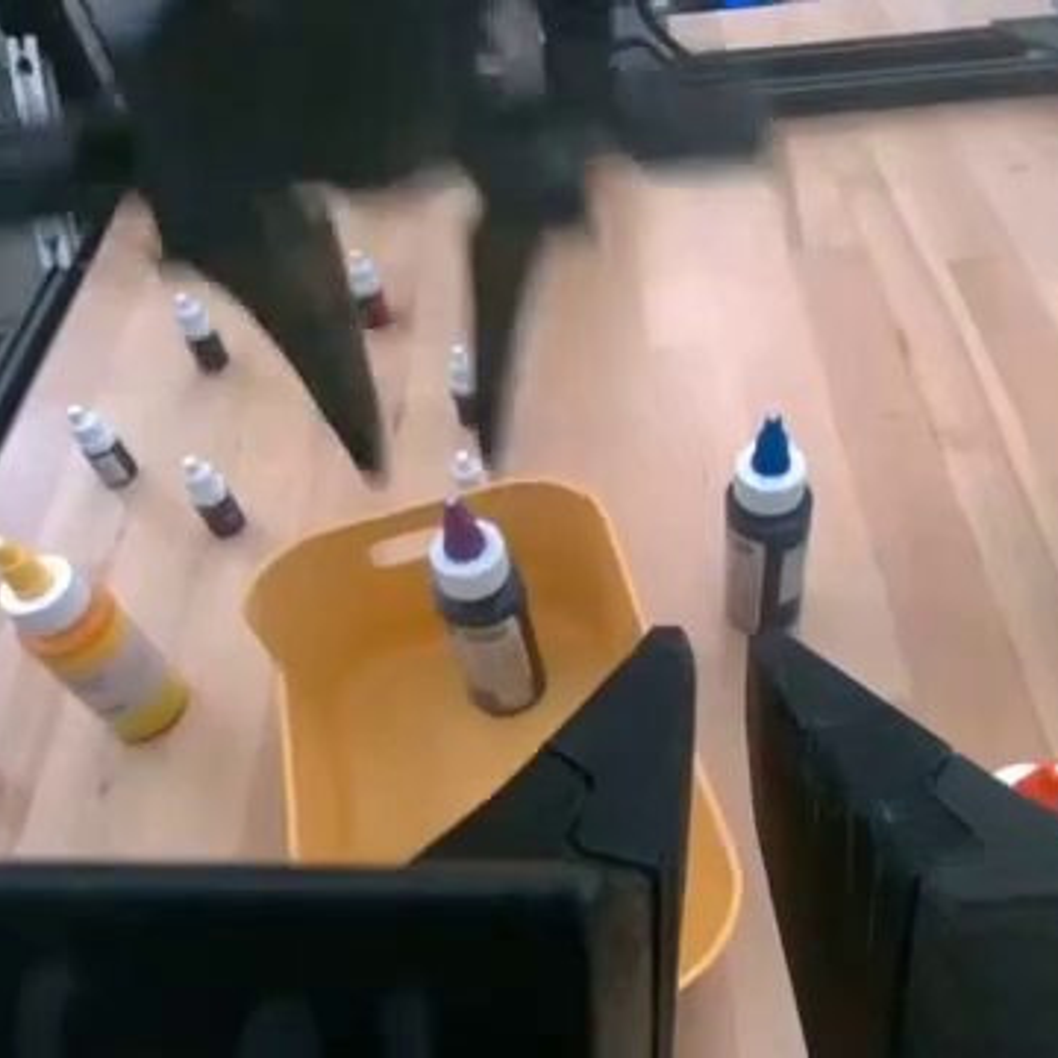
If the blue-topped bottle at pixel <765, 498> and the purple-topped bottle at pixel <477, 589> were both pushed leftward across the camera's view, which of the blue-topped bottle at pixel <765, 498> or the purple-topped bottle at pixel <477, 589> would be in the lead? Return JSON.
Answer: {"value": "the purple-topped bottle"}
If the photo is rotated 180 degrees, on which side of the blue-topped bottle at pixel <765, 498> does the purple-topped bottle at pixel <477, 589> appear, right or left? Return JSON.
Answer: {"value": "right"}
